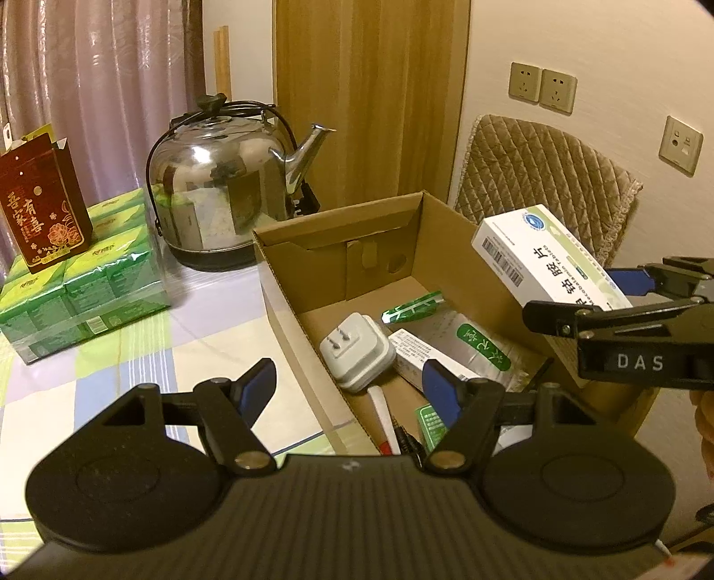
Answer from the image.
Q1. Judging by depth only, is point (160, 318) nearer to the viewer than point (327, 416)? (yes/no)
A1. No.

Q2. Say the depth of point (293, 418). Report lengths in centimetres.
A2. 29.5 centimetres.

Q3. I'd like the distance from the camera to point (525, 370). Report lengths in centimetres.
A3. 26.4 centimetres.

